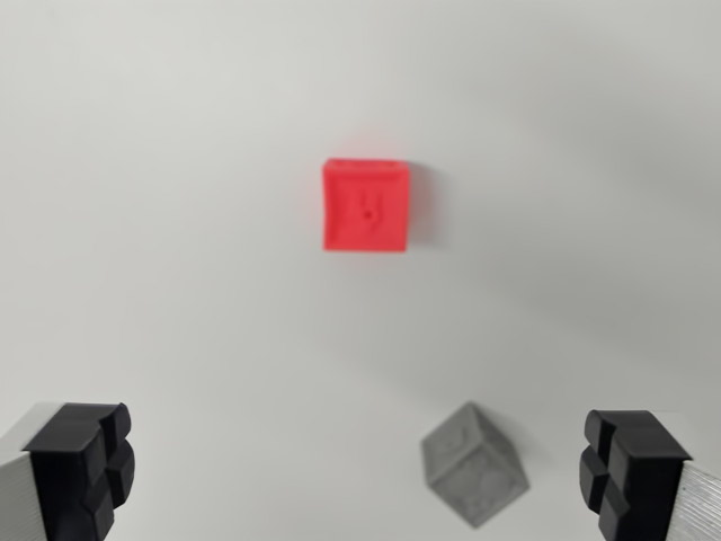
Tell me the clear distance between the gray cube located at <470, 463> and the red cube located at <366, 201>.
15 cm
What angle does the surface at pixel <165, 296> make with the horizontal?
0°
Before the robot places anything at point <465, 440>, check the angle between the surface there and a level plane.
89°
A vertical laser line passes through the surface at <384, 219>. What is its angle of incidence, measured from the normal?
8°
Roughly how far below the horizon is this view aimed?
74°
